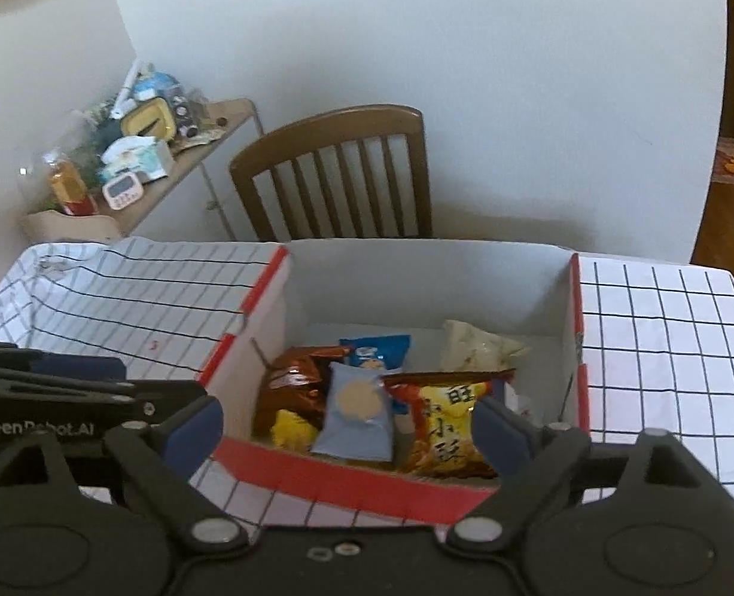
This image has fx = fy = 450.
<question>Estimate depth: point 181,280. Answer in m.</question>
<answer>Approx. 0.619 meters</answer>
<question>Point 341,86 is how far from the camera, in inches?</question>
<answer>Approx. 42.1 inches</answer>
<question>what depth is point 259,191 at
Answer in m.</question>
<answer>Approx. 1.019 meters</answer>
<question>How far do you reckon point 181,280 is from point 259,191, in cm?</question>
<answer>Approx. 46.0 centimeters</answer>
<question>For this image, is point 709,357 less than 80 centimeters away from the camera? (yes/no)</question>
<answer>Yes</answer>
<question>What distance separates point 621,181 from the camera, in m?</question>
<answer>Approx. 1.041 meters</answer>
